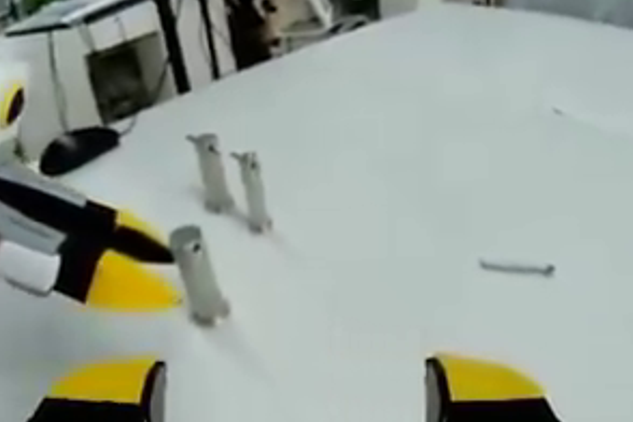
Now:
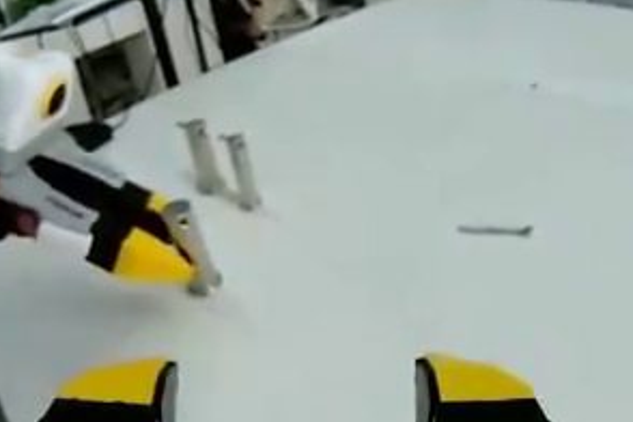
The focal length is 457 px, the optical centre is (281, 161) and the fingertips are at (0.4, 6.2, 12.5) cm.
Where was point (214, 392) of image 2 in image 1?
out of view
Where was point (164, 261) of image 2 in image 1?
[147, 286]
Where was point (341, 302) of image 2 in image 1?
[353, 336]
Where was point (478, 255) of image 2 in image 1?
[495, 289]
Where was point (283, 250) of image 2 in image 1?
[292, 277]
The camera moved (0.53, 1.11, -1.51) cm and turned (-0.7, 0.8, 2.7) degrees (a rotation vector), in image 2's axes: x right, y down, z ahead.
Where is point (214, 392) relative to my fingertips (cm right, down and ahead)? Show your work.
Match in image 1: out of view, so can't triangulate
Depth by eye ≈ 22.0 cm
Right of the camera ≈ -3.6 cm
Down from the camera ≈ 12.4 cm
From the fingertips = (right, down, depth) − fingertips = (-3.6, 12.4, 22.0) − (0.4, 6.2, 12.5) = (-4.0, 6.2, 9.5) cm
Is that point where the fingertips would close? no
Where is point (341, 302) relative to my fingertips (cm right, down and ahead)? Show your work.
Match in image 1: (353, 336)
Lens distortion: too large to triangulate
Depth by eye ≈ 26.4 cm
Right of the camera ≈ 3.6 cm
Down from the camera ≈ 8.5 cm
From the fingertips = (right, down, depth) − fingertips = (3.6, 8.5, 26.4) − (0.4, 6.2, 12.5) = (3.2, 2.3, 13.9) cm
Is that point where the fingertips would close? no
